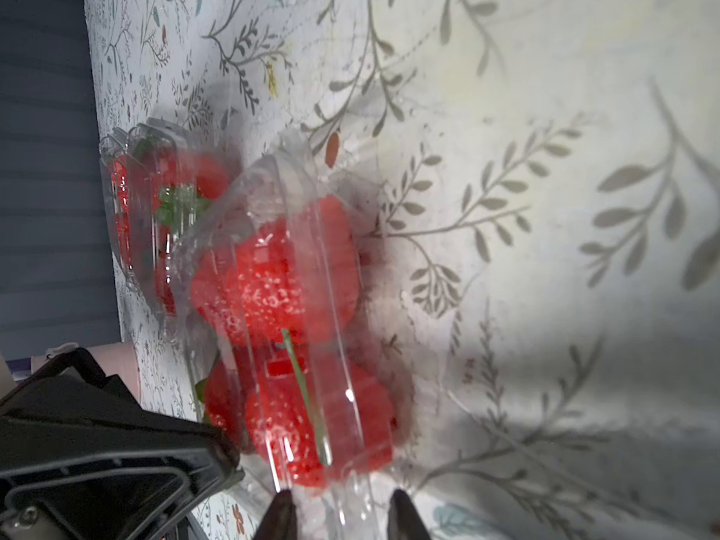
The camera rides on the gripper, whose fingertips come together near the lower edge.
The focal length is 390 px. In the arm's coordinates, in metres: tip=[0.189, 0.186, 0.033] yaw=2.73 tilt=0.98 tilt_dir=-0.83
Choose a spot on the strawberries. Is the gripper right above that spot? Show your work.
Strawberries: pixel (276, 291)
Going straight down, the gripper lands at: (348, 512)
Gap right in the image ≈ -0.024 m
Gap up in the image ≈ 0.048 m
Image right, in the arm's axes = (cos(yaw), sin(yaw)) = (cos(2.73), sin(2.73)) = (-0.916, 0.400)
Image up, in the arm's axes = (-sin(yaw), cos(yaw)) = (-0.400, -0.916)
Move = gap right × image right + gap up × image up = -0.024 × (-0.916, 0.400) + 0.048 × (-0.400, -0.916) = (0.003, -0.054) m
Goal = tip + move = (0.189, 0.186) + (0.003, -0.054) = (0.192, 0.132) m
Distance to move = √(0.003² + (-0.054)²) = 0.054 m
Lined up (within 0.02 m)? 0.054 ≥ 0.02, so no
